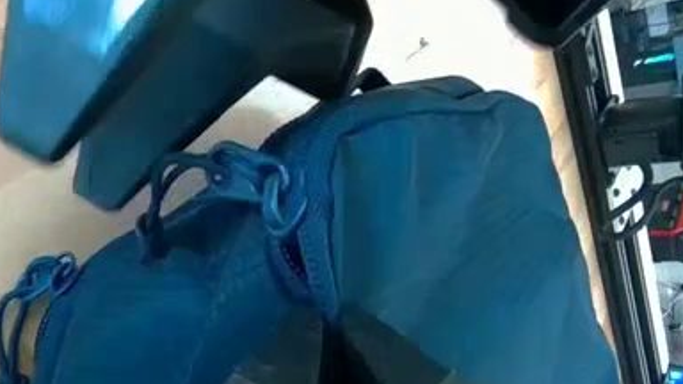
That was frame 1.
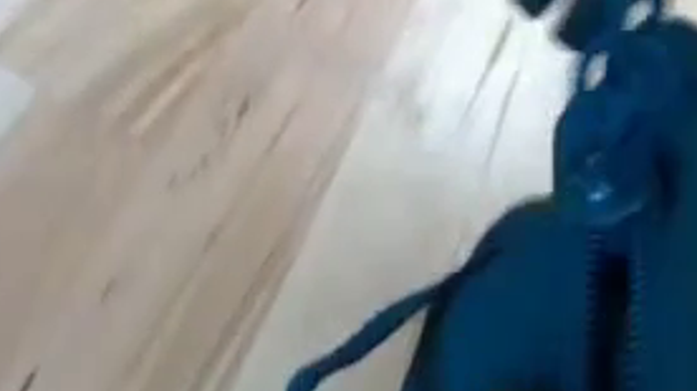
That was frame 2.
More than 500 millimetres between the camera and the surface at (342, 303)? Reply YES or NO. NO.
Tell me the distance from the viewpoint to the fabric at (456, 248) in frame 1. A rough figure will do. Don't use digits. One hundred forty-one millimetres.
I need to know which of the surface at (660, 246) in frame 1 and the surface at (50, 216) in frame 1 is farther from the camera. The surface at (660, 246) in frame 1.
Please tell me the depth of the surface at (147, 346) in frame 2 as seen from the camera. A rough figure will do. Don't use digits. Two hundred five millimetres.
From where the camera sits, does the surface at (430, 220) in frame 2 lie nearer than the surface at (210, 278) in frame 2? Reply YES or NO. NO.
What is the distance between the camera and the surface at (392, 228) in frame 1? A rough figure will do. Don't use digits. One hundred twenty-six millimetres.
